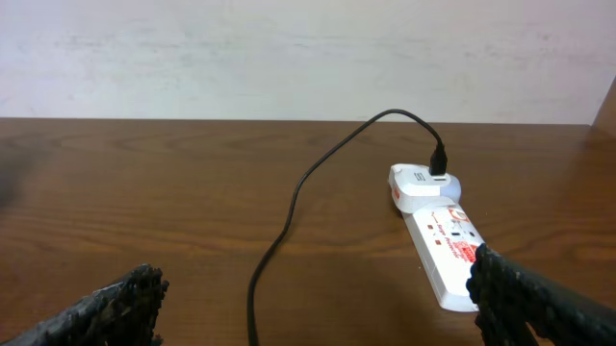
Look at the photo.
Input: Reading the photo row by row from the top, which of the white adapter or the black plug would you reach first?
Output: the black plug
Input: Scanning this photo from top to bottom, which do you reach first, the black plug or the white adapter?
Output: the black plug
